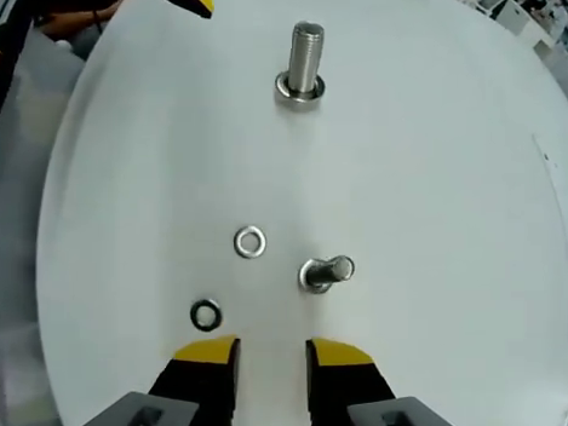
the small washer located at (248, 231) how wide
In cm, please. 1.9 centimeters
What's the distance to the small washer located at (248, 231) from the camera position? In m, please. 0.152 meters
